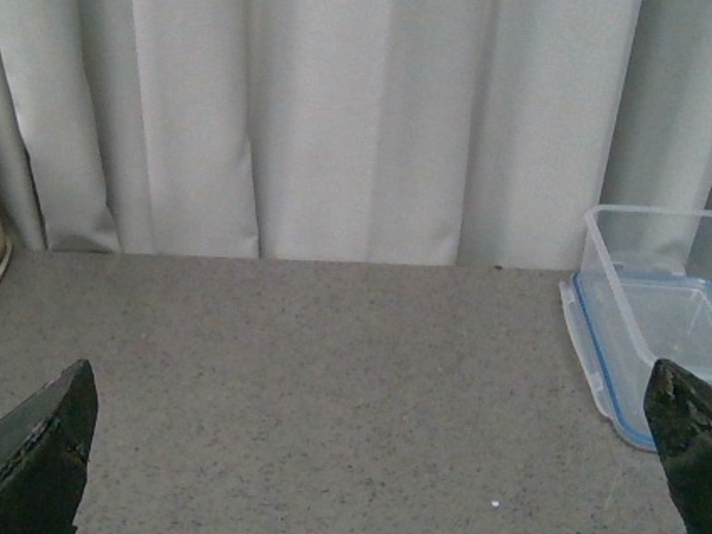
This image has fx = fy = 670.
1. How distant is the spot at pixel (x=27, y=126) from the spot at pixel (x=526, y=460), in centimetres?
47.3 centimetres
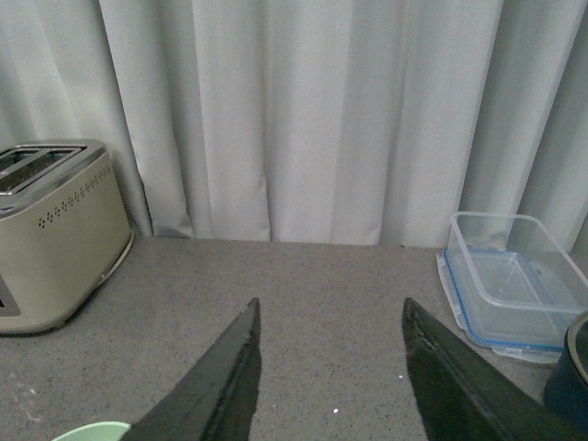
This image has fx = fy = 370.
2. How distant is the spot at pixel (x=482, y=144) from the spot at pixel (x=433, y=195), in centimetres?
10.6 centimetres
